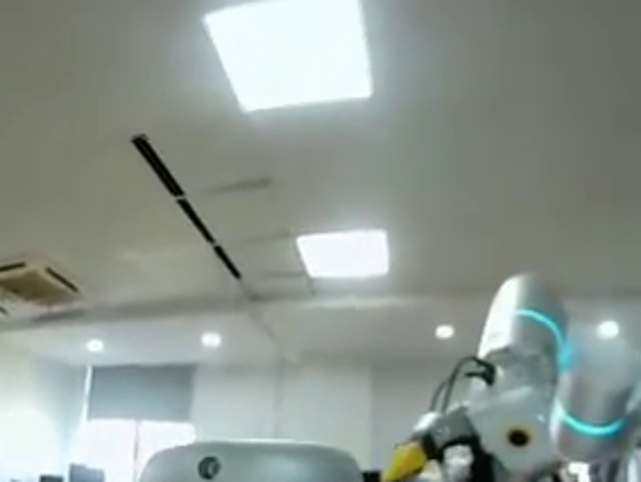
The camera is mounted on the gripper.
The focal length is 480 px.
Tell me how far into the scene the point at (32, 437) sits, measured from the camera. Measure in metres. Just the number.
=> 4.599
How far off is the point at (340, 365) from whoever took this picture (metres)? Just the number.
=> 5.149
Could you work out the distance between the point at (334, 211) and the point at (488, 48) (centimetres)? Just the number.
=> 148.3
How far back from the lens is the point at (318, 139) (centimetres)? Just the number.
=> 245.5
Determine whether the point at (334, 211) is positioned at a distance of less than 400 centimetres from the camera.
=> Yes.
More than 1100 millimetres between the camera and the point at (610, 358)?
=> No.
